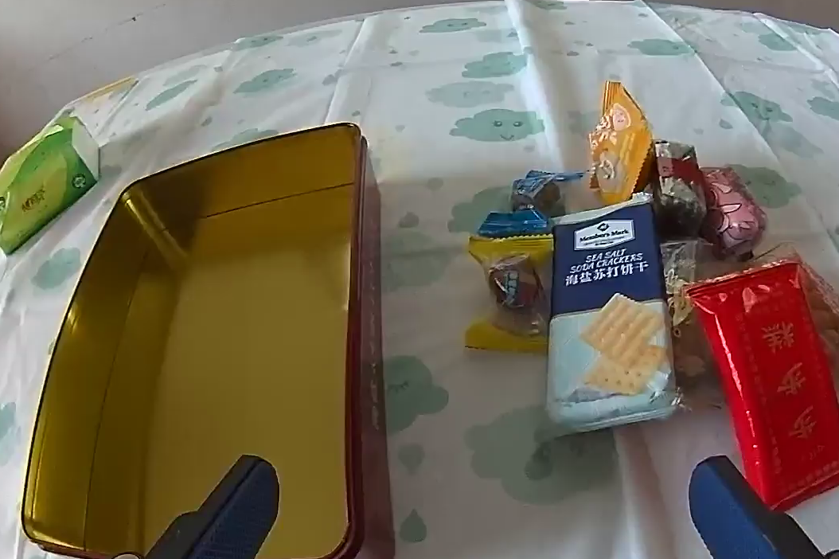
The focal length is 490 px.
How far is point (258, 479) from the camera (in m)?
0.092
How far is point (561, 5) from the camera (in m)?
0.479
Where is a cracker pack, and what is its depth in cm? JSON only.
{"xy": [608, 326], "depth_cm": 20.0}
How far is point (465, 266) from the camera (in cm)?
26.0
